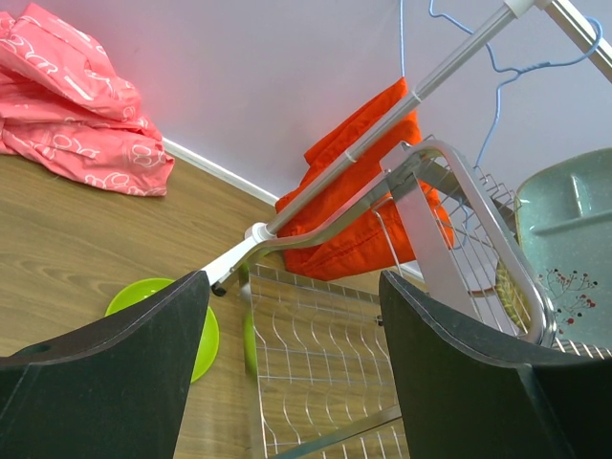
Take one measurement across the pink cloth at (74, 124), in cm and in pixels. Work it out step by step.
Real span ≈ 18.9 cm
Opposite edges: (56, 172), (103, 49)
Span in pixels = √((103 - 56)² + (172 - 49)²) = 132 px
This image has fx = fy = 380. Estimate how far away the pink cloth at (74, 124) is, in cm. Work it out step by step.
Distance from the camera = focal length × real span / span in pixels = 380 × 18.9 / 132 = 54.4 cm
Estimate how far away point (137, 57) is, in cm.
61.1
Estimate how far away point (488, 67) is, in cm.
63.5
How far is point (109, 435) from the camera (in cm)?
7.8
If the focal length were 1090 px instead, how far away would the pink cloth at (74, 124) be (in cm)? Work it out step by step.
Distance from the camera = focal length × real span / span in pixels = 1090 × 18.9 / 132 = 156.1 cm
